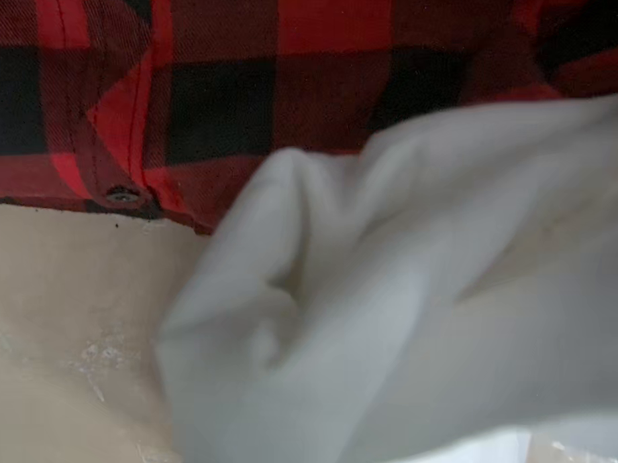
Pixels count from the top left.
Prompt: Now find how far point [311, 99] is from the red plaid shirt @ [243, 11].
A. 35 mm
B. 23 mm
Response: A

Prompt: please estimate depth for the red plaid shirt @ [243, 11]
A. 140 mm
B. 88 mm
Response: A

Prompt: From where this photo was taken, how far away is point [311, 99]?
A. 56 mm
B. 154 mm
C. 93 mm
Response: B

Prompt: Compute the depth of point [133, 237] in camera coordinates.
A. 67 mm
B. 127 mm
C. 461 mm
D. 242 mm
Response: D

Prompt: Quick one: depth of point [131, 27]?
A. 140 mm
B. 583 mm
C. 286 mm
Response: A

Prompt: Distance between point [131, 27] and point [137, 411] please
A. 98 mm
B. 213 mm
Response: B

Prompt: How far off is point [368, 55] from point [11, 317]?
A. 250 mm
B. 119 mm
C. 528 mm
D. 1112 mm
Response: A

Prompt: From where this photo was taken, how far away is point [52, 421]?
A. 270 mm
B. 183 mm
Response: A

